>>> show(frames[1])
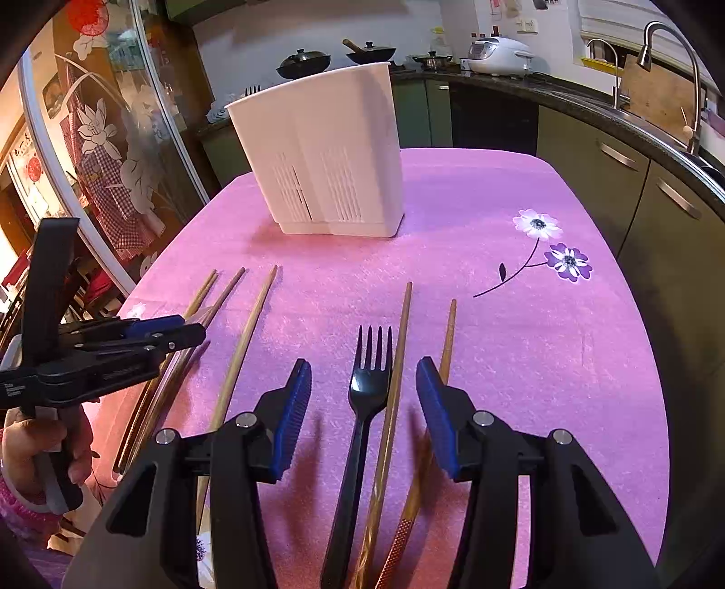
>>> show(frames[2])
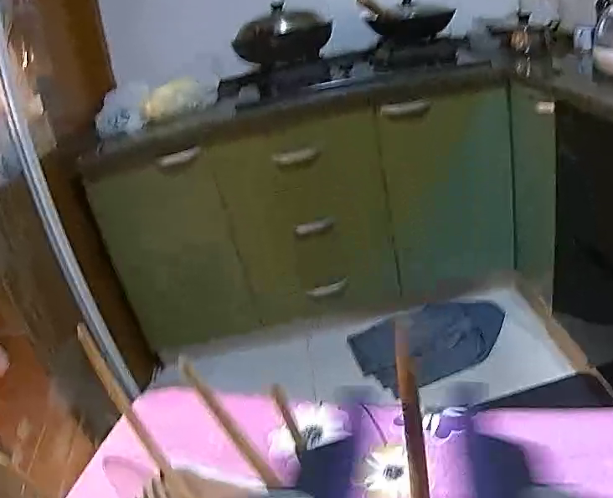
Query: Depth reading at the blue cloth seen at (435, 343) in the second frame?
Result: The depth is 155.5 centimetres.
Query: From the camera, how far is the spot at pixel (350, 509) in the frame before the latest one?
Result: Roughly 11.6 centimetres.
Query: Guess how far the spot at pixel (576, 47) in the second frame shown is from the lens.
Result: Maybe 148.8 centimetres.
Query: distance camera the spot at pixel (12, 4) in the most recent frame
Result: Roughly 116.0 centimetres.
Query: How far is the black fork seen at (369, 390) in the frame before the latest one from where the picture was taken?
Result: 16.1 centimetres, roughly.
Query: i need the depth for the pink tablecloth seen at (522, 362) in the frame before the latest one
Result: Estimated at 15.2 centimetres.
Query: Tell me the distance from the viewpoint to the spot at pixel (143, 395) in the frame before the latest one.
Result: It's 18.1 centimetres away.
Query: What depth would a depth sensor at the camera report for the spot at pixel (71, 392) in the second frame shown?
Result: Around 115.6 centimetres.
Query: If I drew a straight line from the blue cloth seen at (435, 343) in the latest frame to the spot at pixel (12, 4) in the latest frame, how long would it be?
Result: Best guess: 163.8 centimetres.
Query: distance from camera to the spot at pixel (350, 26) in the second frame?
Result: About 177.5 centimetres.
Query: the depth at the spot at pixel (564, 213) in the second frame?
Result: Depth: 119.8 centimetres.
